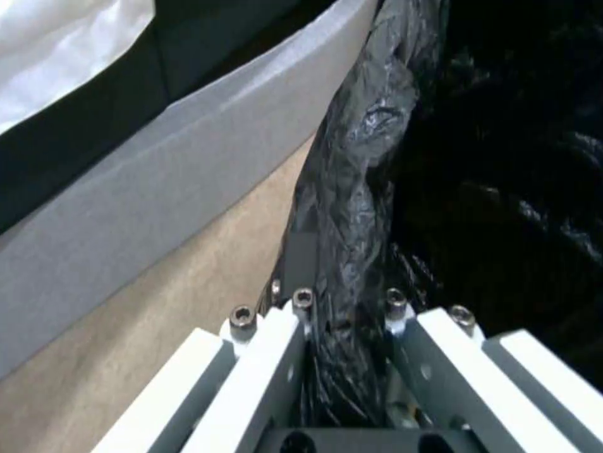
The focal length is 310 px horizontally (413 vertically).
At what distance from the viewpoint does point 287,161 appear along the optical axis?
684 mm

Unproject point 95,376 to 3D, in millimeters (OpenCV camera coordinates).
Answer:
(-291, 159, 432)

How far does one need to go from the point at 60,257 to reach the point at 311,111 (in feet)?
1.593

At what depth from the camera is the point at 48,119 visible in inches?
11.89

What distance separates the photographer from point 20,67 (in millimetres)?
228

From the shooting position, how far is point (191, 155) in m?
0.470

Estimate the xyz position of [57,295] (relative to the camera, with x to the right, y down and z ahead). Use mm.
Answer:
(-331, 70, 414)

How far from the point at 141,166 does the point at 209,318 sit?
0.200 m

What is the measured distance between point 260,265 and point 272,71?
0.253m

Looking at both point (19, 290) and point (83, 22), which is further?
point (19, 290)

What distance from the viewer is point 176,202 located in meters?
0.492

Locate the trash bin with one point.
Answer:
[358,189]

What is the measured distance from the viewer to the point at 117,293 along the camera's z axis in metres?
0.497

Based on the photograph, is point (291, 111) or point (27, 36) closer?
point (27, 36)

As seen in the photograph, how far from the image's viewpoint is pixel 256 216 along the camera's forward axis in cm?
60.3

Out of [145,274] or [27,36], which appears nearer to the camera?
[27,36]

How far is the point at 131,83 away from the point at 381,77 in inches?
14.37

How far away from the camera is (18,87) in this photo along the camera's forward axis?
0.766 feet
